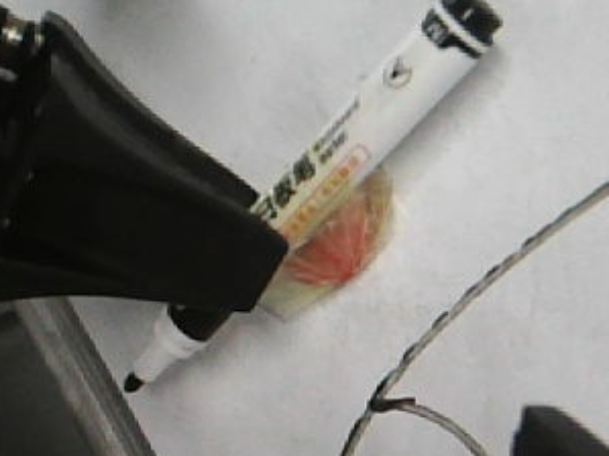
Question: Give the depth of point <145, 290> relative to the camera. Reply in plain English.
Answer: From the lens, point <145, 290> is about 21.7 centimeters away.

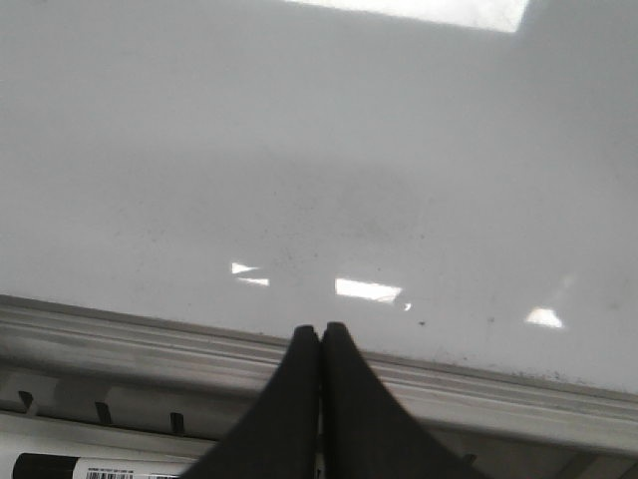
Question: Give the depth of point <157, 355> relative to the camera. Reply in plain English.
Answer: From the lens, point <157, 355> is about 15.4 centimeters away.

